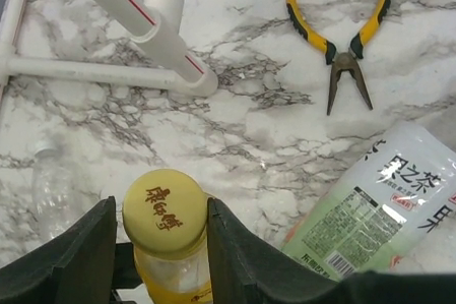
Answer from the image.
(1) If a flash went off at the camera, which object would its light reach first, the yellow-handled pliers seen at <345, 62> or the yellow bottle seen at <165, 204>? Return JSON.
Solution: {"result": "the yellow bottle"}
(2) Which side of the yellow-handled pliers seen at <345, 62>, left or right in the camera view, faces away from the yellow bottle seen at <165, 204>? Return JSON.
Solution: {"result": "right"}
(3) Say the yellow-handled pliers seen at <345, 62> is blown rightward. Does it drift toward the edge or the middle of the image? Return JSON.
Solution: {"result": "the edge"}
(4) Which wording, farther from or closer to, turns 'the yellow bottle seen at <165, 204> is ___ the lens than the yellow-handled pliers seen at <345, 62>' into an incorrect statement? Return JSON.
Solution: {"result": "farther from"}
